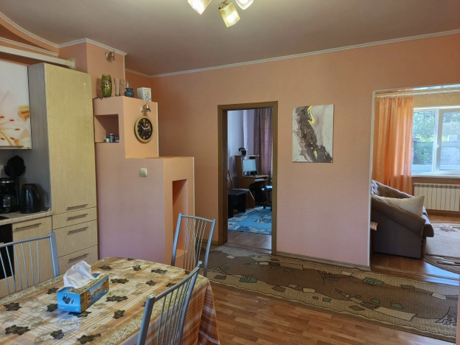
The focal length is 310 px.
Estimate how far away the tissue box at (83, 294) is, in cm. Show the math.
Edge pixels: (57, 307), (109, 283)
Physical size ≈ 26.8 cm
Size in the image = √((109 - 57)² + (307 - 283)²) = 57 px
Depth = focal length · physical size / size in the image = 310 · 26.8 / 57 = 145.8 cm
